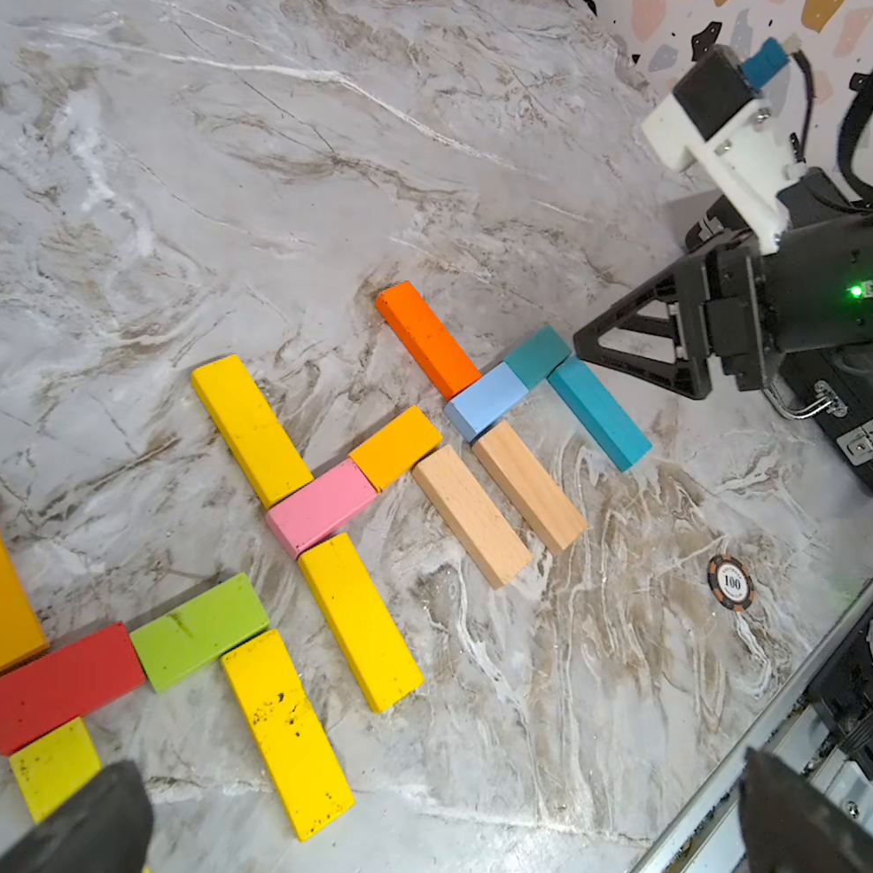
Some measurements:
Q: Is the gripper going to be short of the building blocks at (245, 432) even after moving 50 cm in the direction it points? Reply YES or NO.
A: NO
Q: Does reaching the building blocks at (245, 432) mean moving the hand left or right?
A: left
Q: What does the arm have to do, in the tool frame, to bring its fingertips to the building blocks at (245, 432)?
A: 11.5 cm left / 6.1 cm down / 25.3 cm forward
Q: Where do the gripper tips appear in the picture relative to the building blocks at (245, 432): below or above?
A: below
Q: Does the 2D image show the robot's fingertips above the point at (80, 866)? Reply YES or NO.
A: YES
